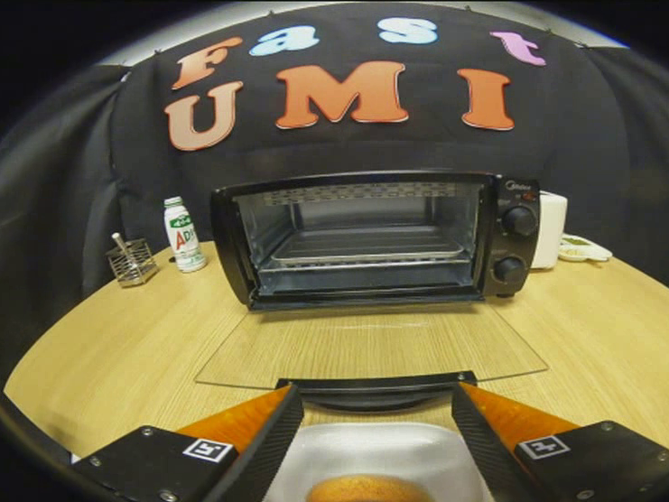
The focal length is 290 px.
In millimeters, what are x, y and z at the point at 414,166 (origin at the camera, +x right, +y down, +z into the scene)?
(231, -298, 820)

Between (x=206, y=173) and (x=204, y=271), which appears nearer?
(x=204, y=271)

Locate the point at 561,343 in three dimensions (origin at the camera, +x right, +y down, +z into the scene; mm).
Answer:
(252, 114, 236)

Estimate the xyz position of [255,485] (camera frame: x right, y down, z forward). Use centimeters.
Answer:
(-3.3, 8.8, 6.3)

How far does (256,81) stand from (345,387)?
39.69 inches

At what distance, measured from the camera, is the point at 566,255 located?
447mm

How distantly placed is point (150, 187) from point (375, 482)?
125.4cm

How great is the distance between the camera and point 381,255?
1.130ft

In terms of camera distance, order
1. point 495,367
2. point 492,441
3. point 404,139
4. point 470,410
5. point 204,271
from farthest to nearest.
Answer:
point 404,139, point 204,271, point 495,367, point 470,410, point 492,441

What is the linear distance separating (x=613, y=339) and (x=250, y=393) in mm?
424

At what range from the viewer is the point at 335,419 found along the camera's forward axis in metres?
0.20

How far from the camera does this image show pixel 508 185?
0.26 m

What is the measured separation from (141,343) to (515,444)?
1.397 ft

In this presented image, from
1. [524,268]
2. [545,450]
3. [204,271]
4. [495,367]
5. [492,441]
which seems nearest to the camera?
[545,450]

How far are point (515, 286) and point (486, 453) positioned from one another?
0.30m

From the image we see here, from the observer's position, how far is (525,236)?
280mm

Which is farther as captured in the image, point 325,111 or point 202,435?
point 325,111

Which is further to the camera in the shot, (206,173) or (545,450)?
(206,173)

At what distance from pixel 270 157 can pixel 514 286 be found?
81.8 cm

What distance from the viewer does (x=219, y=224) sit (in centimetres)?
31.8

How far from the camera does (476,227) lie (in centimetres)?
30.5

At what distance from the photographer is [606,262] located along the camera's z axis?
1.385 ft

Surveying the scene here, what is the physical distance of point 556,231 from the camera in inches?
14.82
